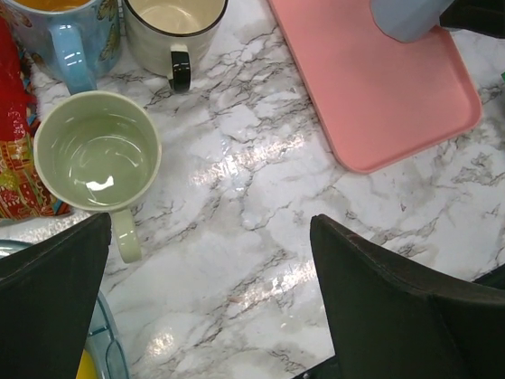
If the camera panned left, would the green mug's distance from the centre of the view grow?
(A) no
(B) yes
Answer: A
Turn the image a quarter turn counterclockwise. Which of the green mug or the handle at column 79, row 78 would then be further right?
(A) the green mug
(B) the handle
Answer: A
With pixel rows counted downward from the top edge, which has the larger row number, the handle or the green mug?
(A) the green mug
(B) the handle
Answer: A
